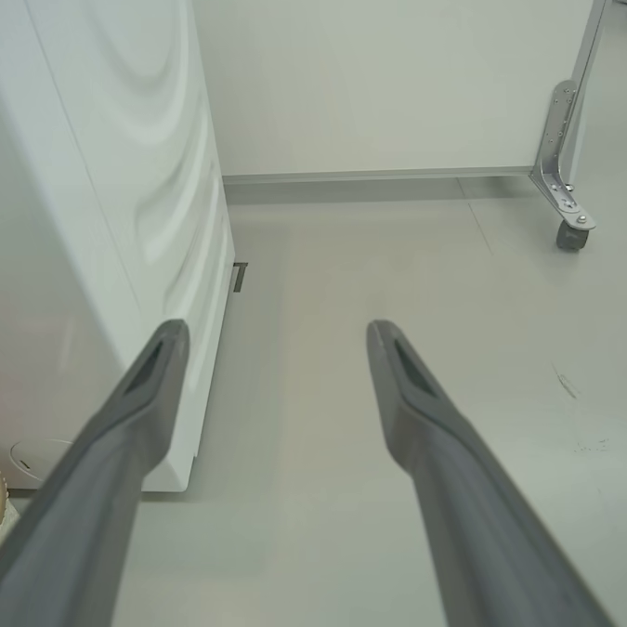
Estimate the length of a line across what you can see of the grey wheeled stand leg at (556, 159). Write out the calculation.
True size ≈ 26.8 cm
Opposite edges: (550, 103), (568, 250)
Size in pixels = √((568 − 550)² + (250 − 103)²) = 148 px
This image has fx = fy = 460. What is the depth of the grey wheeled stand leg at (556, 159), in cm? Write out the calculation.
Distance from the camera = focal length × true size ÷ size in pixels = 460 × 26.8 ÷ 148 = 83.3 cm
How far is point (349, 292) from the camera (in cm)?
79.0
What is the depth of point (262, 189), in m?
1.132
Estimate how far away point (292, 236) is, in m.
0.947
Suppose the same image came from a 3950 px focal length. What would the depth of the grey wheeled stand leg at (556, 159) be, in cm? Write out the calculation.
Distance from the camera = focal length × true size ÷ size in pixels = 3950 × 26.8 ÷ 148 = 715.3 cm
